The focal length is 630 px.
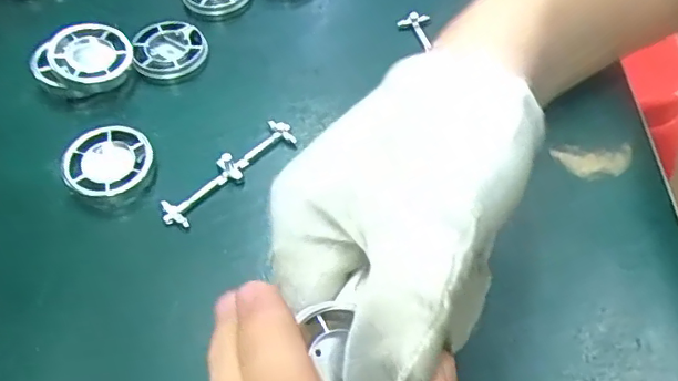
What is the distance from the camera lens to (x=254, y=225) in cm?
27.0

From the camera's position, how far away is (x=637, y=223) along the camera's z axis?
26.6 centimetres

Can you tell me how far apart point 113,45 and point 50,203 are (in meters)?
0.088

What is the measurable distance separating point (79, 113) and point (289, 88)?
0.106 meters

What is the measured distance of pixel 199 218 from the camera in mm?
273

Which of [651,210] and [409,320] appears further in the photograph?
[651,210]

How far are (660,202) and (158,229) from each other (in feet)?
0.713

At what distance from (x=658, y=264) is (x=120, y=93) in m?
0.261

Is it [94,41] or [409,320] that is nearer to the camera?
[409,320]

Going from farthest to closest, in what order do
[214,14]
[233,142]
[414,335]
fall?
1. [214,14]
2. [233,142]
3. [414,335]

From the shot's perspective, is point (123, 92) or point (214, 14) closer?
point (123, 92)

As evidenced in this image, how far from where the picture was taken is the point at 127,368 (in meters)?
0.238

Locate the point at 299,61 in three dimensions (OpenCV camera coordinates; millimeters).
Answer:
(-21, -69, 338)

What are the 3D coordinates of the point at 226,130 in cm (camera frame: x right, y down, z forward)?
(-5.4, -2.9, 30.5)

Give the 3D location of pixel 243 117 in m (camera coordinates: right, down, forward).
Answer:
(-0.047, -0.036, 0.310)

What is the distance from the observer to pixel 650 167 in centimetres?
28.7

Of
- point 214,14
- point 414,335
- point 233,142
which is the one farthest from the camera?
point 214,14

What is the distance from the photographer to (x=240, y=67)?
13.12 inches

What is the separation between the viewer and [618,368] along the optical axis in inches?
9.19

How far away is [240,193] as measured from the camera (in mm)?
281

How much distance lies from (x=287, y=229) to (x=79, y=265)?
12.5cm

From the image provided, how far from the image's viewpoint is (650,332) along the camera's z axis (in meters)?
0.241

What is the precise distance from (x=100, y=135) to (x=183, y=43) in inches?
2.90
